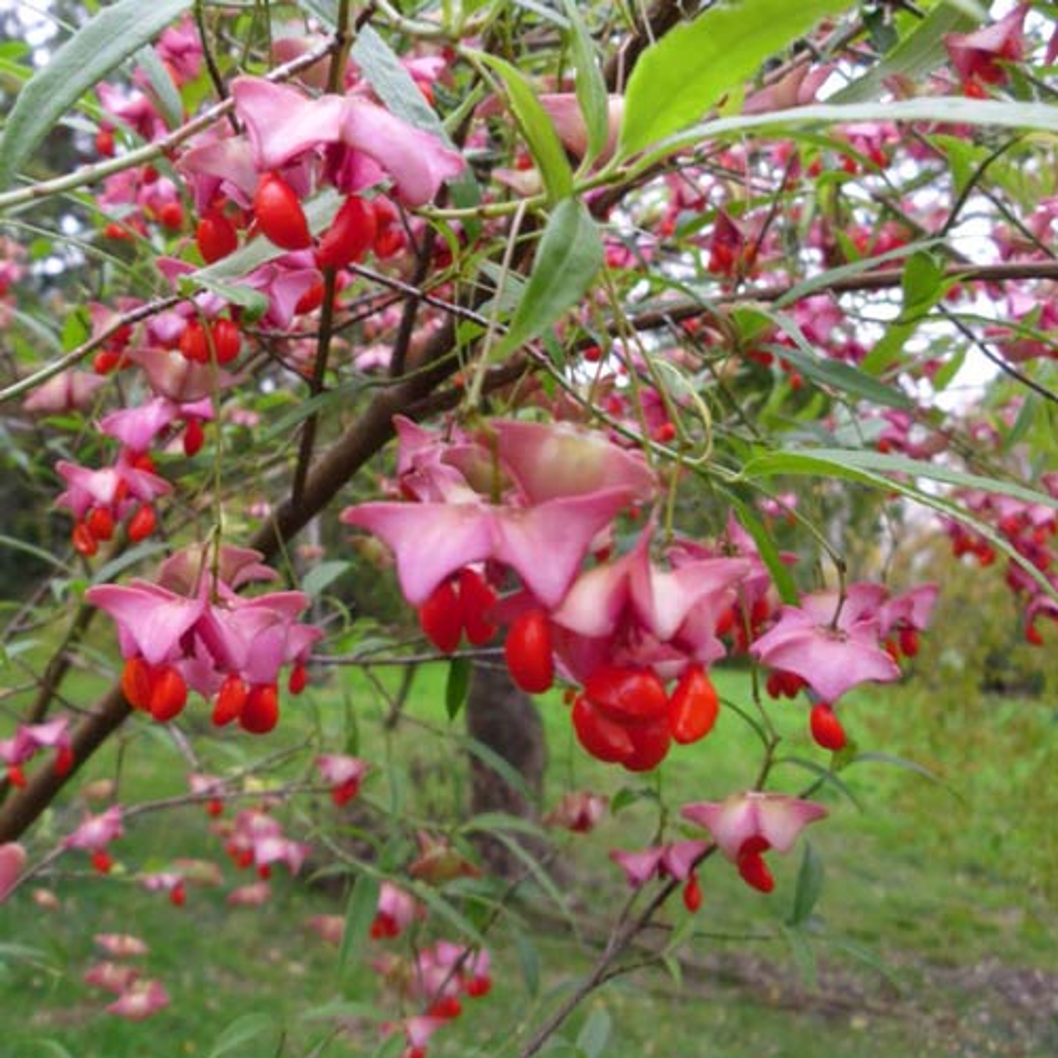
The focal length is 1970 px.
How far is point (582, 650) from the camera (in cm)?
19.2
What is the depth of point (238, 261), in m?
0.23
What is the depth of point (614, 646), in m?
0.19
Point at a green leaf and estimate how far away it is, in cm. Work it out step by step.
Position in the image: (555, 274)
Endpoints: (500, 358), (587, 210)
Span in pixels = √((587 − 500)² + (358 − 210)²) = 172 px
Physical span ≈ 1.6 cm
Depth = focal length × physical span ÷ span in pixels = 1970 × 1.6 ÷ 172 = 18.3 cm
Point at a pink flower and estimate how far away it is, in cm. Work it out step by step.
Position in the image: (489, 538)
Endpoints: (345, 523), (612, 519)
Span in pixels = √((612 − 345)² + (523 − 519)²) = 267 px
Physical span ≈ 2.4 cm
Depth = focal length × physical span ÷ span in pixels = 1970 × 2.4 ÷ 267 = 17.7 cm
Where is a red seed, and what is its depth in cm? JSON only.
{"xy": [530, 652], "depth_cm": 18.6}
